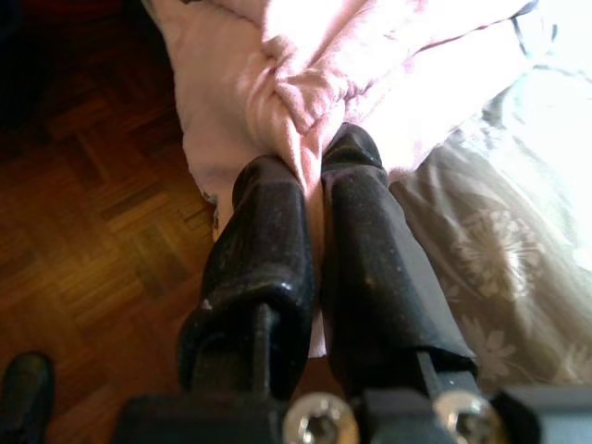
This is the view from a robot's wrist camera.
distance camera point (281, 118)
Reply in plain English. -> Point (281, 118) is at a depth of 3 in.
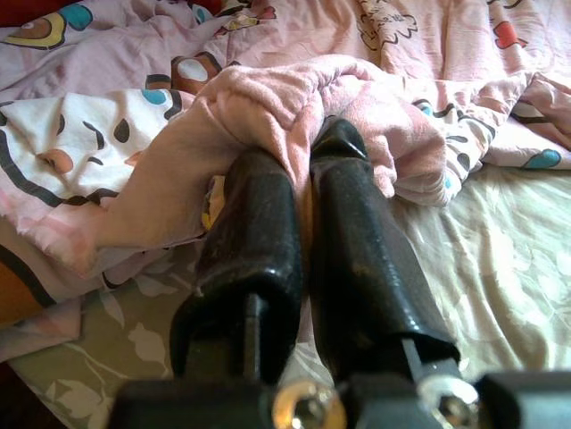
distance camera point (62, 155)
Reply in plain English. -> Point (62, 155) is at a depth of 12 in.
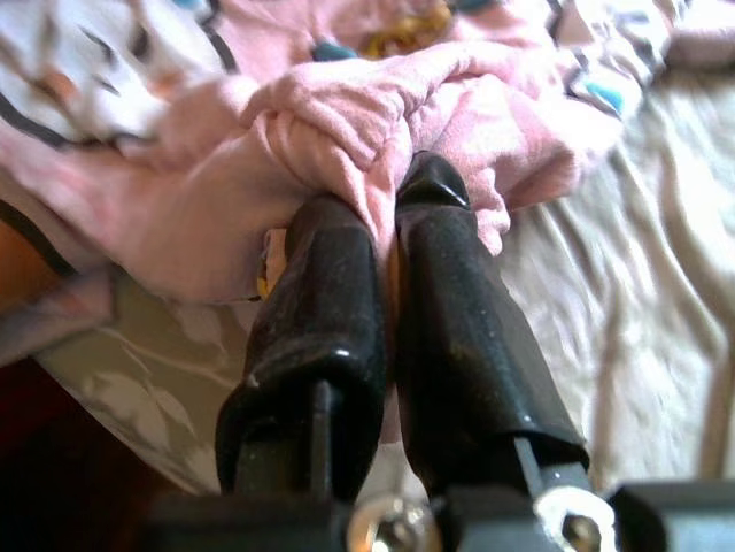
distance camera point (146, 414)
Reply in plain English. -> Point (146, 414) is at a depth of 12 in.
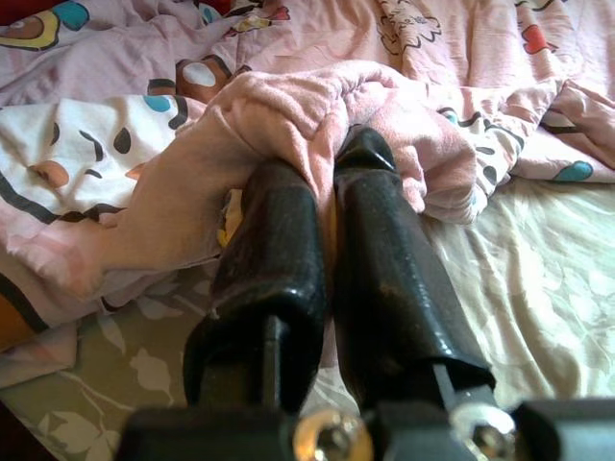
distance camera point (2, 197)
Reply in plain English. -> Point (2, 197) is at a depth of 11 in.
